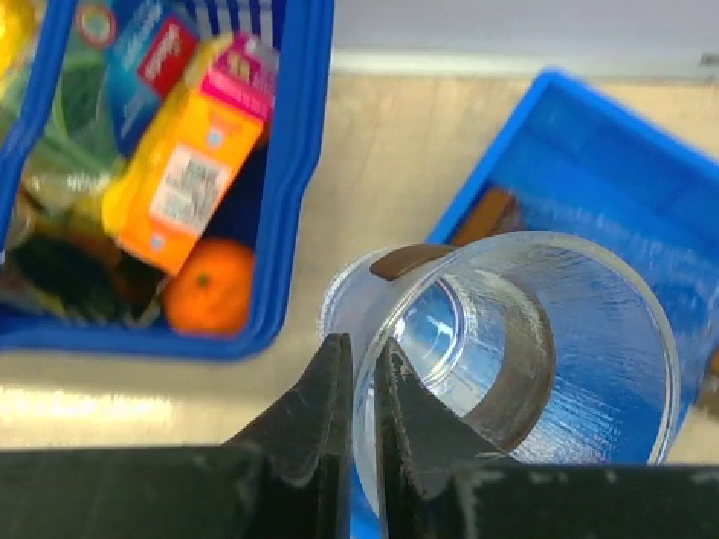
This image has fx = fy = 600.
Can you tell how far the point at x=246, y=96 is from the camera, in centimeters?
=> 33.0 centimeters
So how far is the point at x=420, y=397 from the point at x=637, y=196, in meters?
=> 0.452 meters
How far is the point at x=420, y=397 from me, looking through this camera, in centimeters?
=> 10.1 centimeters
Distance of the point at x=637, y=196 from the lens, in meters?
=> 0.488 meters
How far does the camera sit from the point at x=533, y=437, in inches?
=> 6.7 inches
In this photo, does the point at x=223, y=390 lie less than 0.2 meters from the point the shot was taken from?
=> Nope
